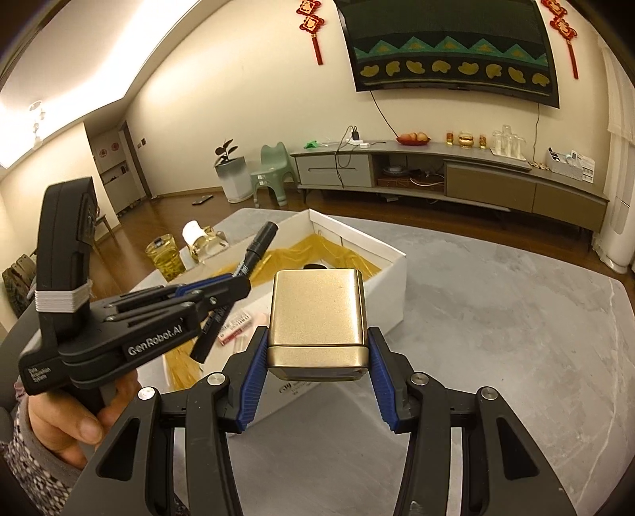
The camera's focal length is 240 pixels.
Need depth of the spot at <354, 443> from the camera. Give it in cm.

It's roughly 22.1 cm from the lens.

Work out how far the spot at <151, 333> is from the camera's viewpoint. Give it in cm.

I'd say 9.5 cm.

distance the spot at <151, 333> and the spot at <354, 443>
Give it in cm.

The distance is about 24.0 cm.

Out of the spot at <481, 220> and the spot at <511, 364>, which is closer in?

The spot at <511, 364> is closer.

